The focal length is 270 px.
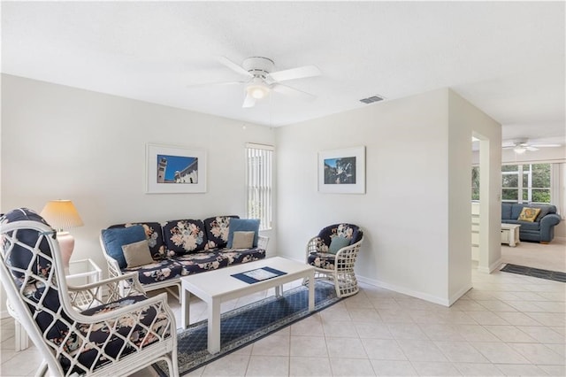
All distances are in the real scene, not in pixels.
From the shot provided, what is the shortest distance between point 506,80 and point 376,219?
2.10 m

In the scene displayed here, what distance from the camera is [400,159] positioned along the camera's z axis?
3.54m

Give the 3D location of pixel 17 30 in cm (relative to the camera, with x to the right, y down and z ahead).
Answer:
(-197, -117, 203)

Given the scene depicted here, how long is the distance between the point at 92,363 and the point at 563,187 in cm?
989

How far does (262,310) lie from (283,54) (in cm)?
260

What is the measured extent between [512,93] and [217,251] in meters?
4.23

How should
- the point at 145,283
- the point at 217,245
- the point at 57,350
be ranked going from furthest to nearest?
the point at 217,245 → the point at 145,283 → the point at 57,350

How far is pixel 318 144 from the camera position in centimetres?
457

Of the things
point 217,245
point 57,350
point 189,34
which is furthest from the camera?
point 217,245

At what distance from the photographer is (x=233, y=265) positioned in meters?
3.55

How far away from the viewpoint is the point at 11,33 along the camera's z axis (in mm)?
2064

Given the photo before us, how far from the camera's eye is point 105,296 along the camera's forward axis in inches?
133

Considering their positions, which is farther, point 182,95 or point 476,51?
point 182,95

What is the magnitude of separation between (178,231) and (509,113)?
5162 mm

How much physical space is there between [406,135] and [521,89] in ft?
4.27

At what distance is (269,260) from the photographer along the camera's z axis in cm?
341

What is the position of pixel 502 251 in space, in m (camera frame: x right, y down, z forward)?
(4.66, 1.34, 5.79)

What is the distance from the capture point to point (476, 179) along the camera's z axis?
7.66m

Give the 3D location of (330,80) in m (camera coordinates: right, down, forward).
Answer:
(0.51, -1.16, 2.92)

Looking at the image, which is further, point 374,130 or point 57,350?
point 374,130

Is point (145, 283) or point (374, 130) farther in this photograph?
point (374, 130)

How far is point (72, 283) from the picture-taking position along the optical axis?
3.13 m

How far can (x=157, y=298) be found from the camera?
1.82 metres
